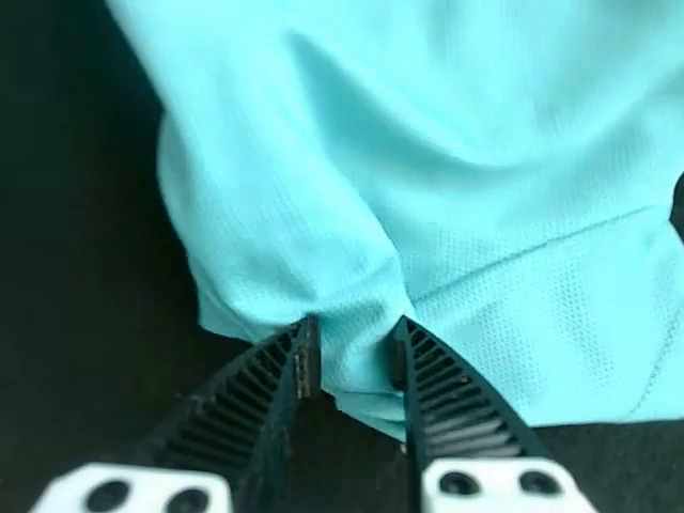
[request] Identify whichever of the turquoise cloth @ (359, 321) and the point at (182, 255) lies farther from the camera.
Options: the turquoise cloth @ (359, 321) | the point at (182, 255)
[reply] the point at (182, 255)
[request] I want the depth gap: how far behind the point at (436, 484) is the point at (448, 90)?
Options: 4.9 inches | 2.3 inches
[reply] 2.3 inches
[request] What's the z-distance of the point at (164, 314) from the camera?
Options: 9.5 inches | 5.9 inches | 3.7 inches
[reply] 5.9 inches
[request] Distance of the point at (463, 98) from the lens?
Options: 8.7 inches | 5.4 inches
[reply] 5.4 inches
